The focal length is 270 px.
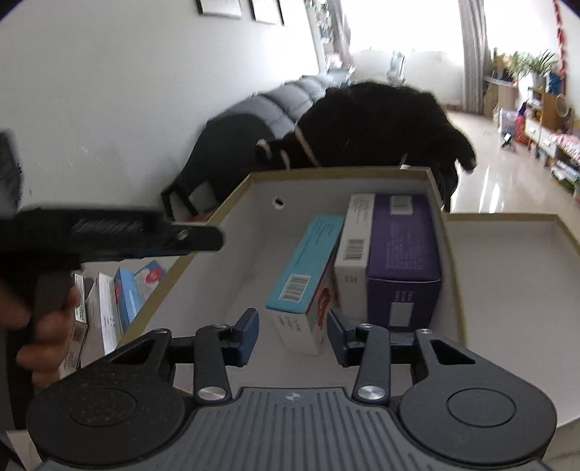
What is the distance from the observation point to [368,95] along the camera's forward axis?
742mm

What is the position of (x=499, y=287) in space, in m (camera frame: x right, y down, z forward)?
(0.256, 0.046, 0.263)

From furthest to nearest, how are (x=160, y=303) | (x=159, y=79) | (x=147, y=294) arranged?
1. (x=159, y=79)
2. (x=147, y=294)
3. (x=160, y=303)

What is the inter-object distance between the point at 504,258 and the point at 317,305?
0.277m

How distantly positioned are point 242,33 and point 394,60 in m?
2.806

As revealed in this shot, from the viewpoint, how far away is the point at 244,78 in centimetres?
148.3

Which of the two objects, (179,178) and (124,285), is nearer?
(124,285)

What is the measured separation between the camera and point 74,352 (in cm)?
24.1

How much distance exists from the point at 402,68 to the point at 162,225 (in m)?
4.222

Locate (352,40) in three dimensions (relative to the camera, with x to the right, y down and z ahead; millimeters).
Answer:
(918, -3240, 3170)

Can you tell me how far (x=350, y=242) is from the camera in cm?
26.4

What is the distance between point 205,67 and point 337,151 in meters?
0.946

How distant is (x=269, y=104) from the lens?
4.935 feet

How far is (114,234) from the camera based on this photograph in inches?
4.47

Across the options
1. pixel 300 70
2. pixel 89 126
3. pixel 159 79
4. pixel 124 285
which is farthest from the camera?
pixel 300 70

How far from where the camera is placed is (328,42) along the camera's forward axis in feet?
9.970

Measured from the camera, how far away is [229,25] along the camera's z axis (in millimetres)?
1222

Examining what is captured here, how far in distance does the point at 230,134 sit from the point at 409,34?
12.633 ft

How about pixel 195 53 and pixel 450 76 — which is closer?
pixel 195 53

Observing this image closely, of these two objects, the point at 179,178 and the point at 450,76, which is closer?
the point at 179,178

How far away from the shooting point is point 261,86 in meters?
1.708

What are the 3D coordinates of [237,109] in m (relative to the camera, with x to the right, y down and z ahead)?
(-0.298, -0.765, 1.311)

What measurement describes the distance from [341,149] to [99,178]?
806 mm
